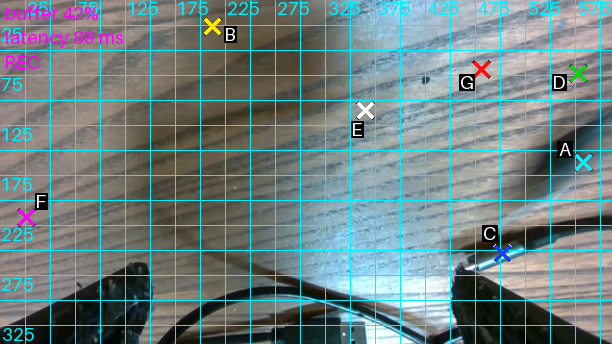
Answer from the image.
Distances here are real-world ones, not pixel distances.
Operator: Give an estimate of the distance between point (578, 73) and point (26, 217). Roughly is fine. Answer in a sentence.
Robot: Taking depth into account, point (578, 73) and point (26, 217) are 24 centimeters apart.
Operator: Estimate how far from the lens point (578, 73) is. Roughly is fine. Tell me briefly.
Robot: The z-distance from the camera to point (578, 73) is 11 centimeters.
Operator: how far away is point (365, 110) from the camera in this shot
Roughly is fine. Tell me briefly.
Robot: The distance between the lens and point (365, 110) is 12 centimeters.
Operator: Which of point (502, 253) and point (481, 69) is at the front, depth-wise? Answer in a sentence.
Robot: Comparing point (502, 253) and point (481, 69), the smaller distance from the camera belongs to point (481, 69).
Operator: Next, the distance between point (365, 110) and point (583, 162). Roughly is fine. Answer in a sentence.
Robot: A string stretched from point (365, 110) to point (583, 162) would measure 9 centimeters.
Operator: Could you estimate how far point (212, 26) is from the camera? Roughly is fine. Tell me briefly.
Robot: The picture puts point (212, 26) at a depth of 11 centimeters.
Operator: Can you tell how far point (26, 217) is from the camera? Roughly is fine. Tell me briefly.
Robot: Point (26, 217) lies at roughly 14 centimeters from the camera.
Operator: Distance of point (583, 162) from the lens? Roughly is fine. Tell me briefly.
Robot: The camera sees point (583, 162) at a depth of 12 centimeters.
